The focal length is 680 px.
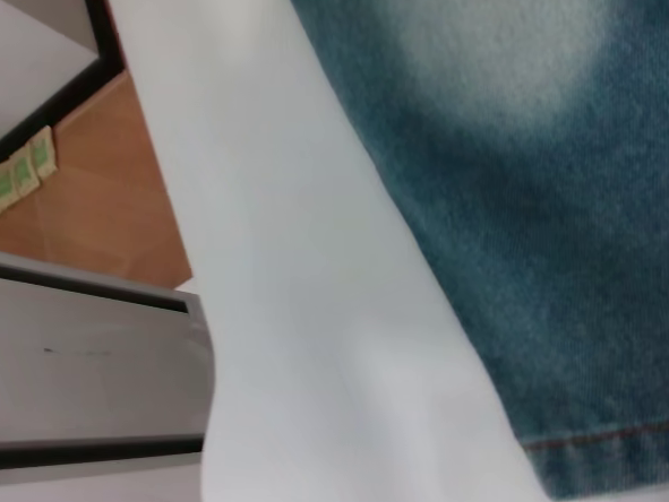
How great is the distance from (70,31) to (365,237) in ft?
4.40

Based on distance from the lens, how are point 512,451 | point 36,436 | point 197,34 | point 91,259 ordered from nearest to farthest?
1. point 512,451
2. point 197,34
3. point 36,436
4. point 91,259

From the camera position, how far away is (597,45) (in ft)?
0.75

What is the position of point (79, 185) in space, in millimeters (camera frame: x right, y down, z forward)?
(-537, -138, 1466)

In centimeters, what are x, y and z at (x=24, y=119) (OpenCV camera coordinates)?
(-68.6, -29.2, 154.2)

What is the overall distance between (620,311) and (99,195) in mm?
1357

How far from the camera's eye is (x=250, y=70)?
300 millimetres

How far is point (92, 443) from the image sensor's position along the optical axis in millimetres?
514

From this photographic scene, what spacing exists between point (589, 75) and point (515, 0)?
0.135 feet

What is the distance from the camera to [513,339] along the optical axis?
0.22 meters

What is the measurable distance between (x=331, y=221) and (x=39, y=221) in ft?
4.59

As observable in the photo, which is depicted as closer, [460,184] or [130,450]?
[460,184]

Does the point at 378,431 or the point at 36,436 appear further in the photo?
the point at 36,436

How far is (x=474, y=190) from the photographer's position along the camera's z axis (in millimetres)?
240

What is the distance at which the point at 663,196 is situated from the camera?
8.36 inches

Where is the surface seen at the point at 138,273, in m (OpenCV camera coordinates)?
(-0.379, 0.043, 1.339)

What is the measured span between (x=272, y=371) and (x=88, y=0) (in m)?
1.47

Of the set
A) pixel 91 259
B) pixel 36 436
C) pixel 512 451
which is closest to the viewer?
pixel 512 451

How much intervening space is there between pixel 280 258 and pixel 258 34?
0.336 ft

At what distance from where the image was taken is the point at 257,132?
292 mm

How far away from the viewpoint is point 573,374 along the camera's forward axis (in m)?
0.21

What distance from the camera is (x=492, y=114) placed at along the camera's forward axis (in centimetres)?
24.4

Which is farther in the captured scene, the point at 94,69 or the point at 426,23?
the point at 94,69
